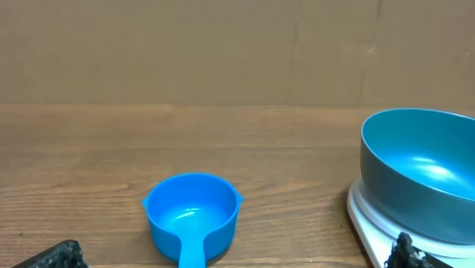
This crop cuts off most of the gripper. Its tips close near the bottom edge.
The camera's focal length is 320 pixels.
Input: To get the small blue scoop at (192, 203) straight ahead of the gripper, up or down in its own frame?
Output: Down
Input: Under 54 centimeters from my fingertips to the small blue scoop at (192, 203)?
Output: Yep
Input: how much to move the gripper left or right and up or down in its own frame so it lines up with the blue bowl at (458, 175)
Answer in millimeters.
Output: Right 244 millimeters, then down 115 millimeters
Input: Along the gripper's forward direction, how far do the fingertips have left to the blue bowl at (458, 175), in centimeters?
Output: Approx. 23.5 centimeters
